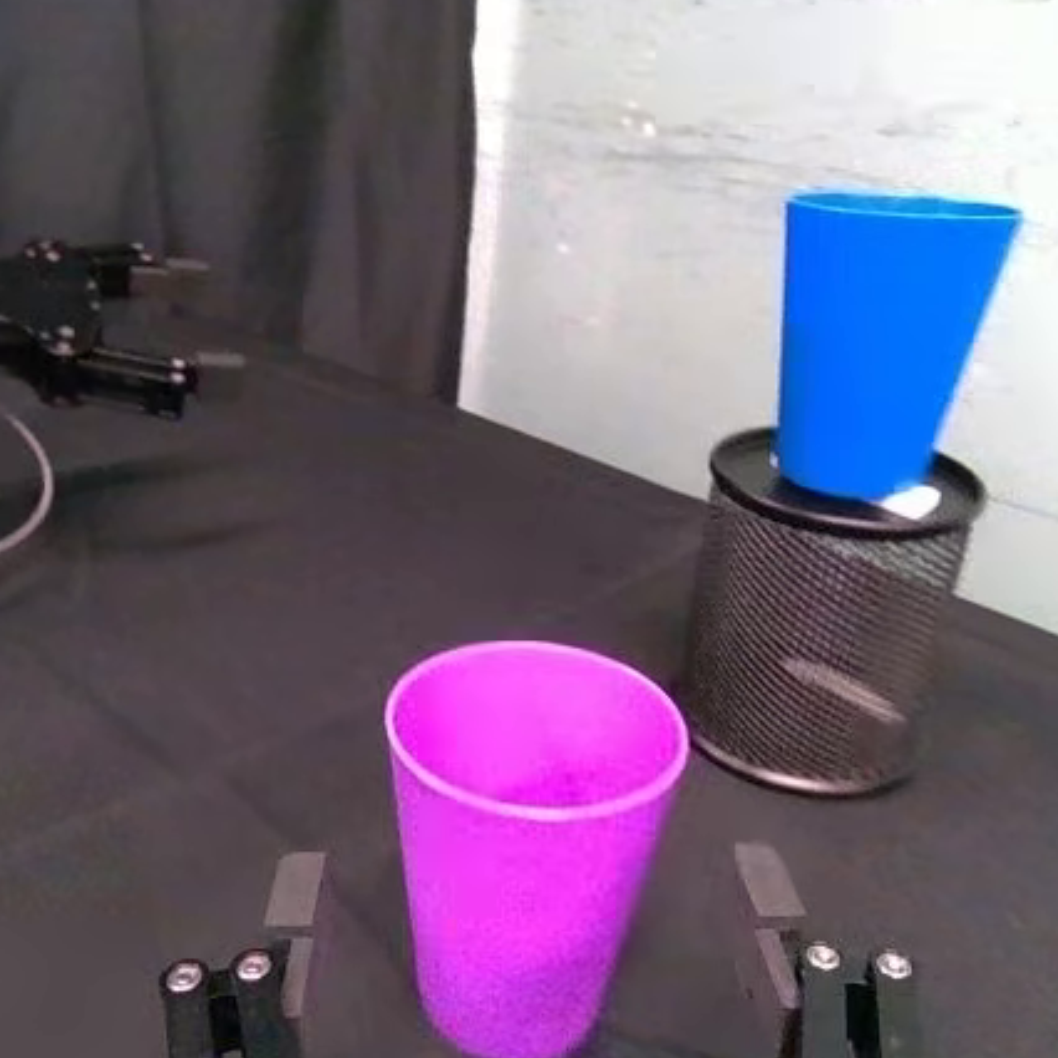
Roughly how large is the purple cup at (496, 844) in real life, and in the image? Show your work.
Real size: about 9.4 cm
Edge pixels: (434, 1023), (566, 645)
Apparent size = sqrt((566 - 434)^2 + (1023 - 645)^2) = 400 px
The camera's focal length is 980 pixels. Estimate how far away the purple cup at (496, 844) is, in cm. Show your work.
Distance from the camera = focal length * real size / apparent size = 980 * 9.4 / 400 = 23.0 cm
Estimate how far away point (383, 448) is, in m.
0.609
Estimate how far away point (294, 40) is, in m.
0.860
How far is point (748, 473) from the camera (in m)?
0.313
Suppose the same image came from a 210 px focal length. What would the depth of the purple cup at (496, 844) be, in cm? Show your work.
Distance from the camera = focal length * real size / apparent size = 210 * 9.4 / 400 = 4.9 cm
